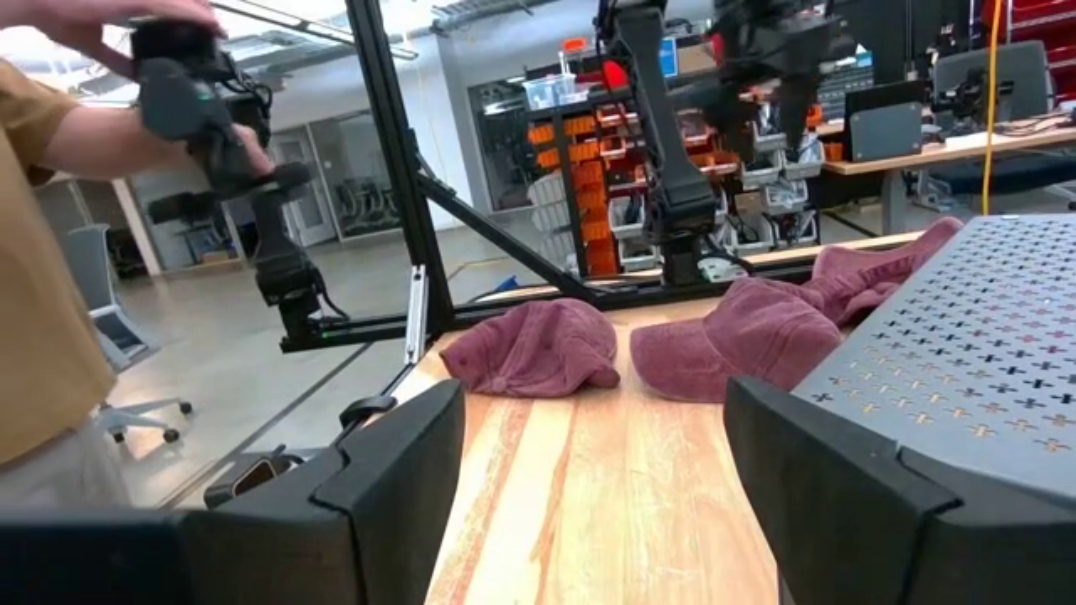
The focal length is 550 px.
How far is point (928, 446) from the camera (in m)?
0.17
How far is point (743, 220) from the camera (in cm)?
242.1
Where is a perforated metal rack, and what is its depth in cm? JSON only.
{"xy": [950, 375], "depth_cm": 20.5}
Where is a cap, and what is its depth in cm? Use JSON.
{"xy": [764, 336], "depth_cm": 46.5}
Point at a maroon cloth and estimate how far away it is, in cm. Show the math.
Location: (535, 352)
Edges: (443, 358), (615, 343)
Apparent size = √((615 - 443)² + (358 - 343)²) = 173 px
True size ≈ 19.2 cm
Distance = focal length · true size / apparent size = 550 · 19.2 / 173 = 61.0 cm
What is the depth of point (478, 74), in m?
5.37
